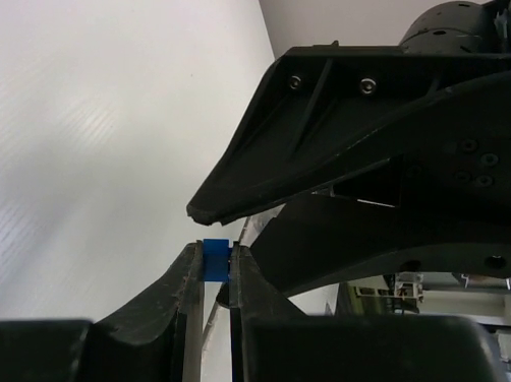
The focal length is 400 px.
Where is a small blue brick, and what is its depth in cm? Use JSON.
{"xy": [214, 261], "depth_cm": 14.3}
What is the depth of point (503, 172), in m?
0.152
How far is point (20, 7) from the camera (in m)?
0.279
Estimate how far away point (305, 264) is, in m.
0.168
